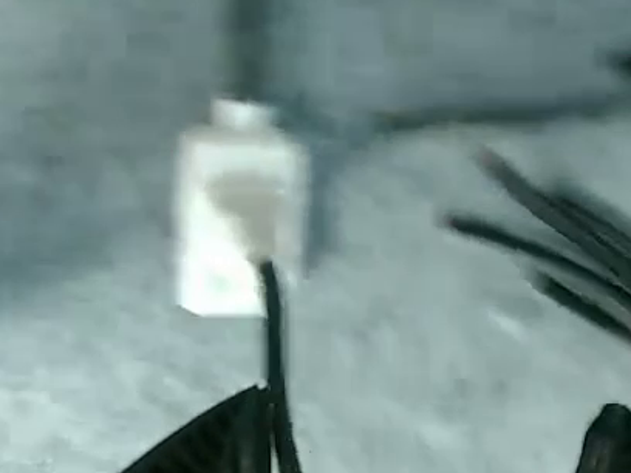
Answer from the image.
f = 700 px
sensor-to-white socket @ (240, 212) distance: 188 millimetres
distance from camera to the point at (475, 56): 179 millimetres
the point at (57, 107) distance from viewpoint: 191 millimetres
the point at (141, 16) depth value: 181 millimetres
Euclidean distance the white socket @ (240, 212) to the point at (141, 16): 55 millimetres
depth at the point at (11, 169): 199 millimetres
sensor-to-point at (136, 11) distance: 180 millimetres
